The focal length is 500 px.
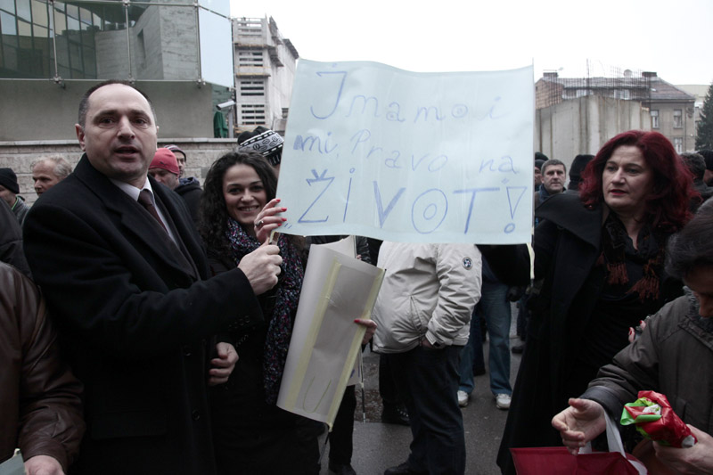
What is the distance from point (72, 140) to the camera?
9305 mm

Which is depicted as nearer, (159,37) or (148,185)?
(148,185)

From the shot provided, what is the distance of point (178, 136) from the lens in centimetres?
1004

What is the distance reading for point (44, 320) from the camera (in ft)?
4.51

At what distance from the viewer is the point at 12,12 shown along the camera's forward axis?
861 centimetres

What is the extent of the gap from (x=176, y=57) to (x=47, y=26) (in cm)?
219

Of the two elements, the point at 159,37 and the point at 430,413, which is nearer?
the point at 430,413

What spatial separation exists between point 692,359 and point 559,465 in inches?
19.2

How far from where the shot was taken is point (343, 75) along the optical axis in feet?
5.28

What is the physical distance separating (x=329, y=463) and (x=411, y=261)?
5.17ft

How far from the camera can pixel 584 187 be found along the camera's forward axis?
94.6 inches

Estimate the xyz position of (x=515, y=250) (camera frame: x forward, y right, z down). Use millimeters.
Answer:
(1722, 553, 46)

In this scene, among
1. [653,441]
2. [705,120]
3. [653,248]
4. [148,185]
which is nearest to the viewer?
[653,441]

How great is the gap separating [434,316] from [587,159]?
2842 mm

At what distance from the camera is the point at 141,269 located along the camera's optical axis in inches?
55.9

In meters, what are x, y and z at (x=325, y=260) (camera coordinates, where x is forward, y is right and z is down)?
(1.69, -0.10, 0.08)

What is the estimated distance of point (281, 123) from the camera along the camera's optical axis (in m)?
33.8

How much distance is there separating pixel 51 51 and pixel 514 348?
9350 millimetres

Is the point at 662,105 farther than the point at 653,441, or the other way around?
the point at 662,105

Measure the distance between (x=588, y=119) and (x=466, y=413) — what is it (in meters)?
12.0

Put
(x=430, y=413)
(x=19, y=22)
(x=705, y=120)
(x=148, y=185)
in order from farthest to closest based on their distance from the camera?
1. (x=705, y=120)
2. (x=19, y=22)
3. (x=430, y=413)
4. (x=148, y=185)

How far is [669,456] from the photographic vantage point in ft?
4.20

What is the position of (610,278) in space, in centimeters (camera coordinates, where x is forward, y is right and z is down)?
(214, 110, 18)
